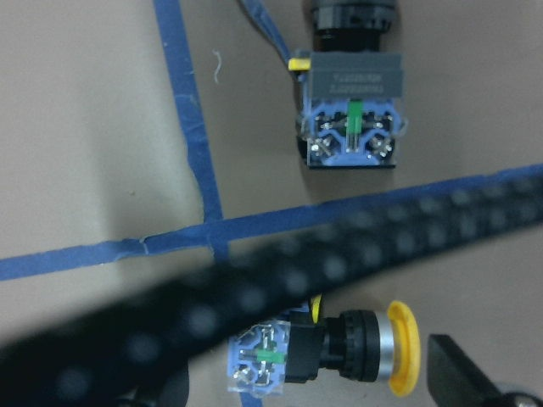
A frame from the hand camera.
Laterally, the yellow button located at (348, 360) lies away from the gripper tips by 1.8 cm to the right.
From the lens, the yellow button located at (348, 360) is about 16.2 cm away.
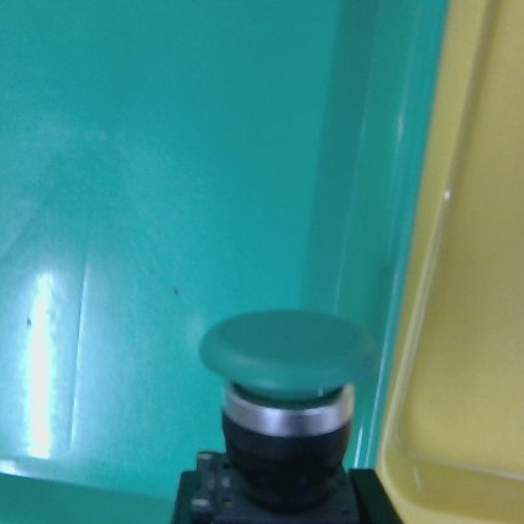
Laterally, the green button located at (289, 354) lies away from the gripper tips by 0.1 cm to the right.
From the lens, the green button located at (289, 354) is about 13.1 cm away.
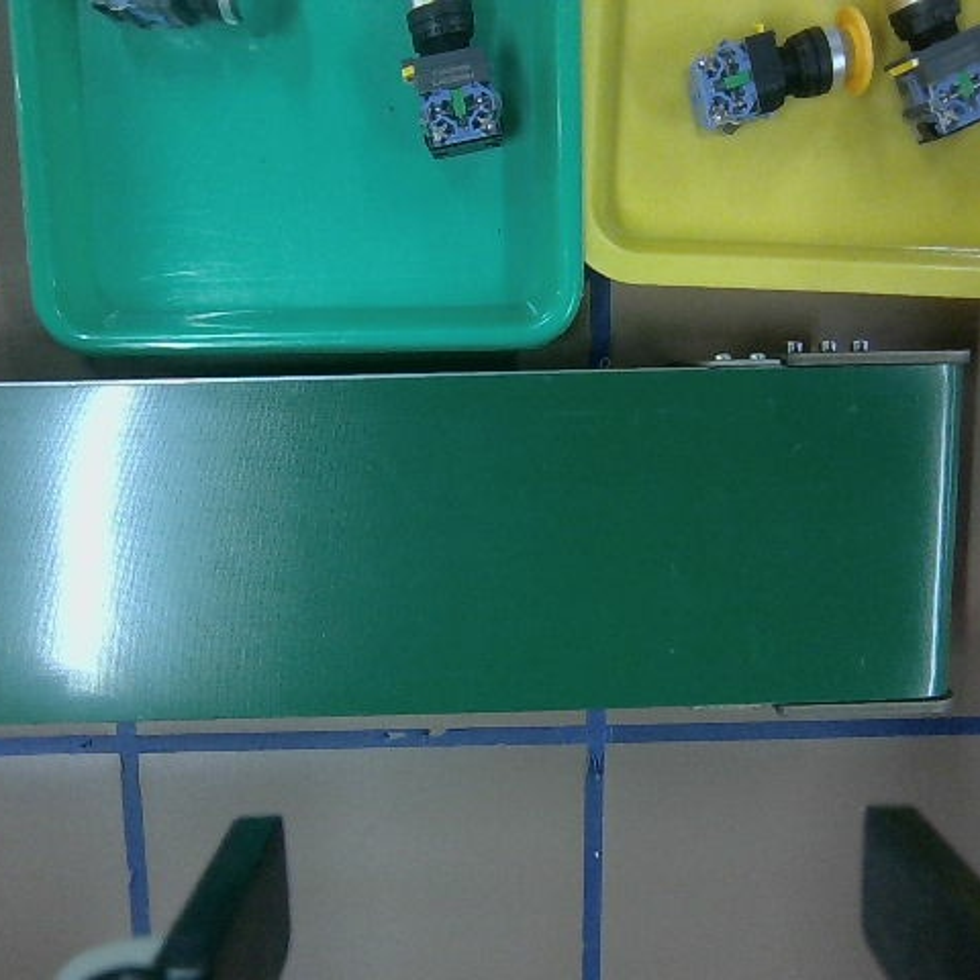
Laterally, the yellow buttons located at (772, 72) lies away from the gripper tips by 10.8 cm to the right.
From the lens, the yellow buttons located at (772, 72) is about 41.9 cm away.
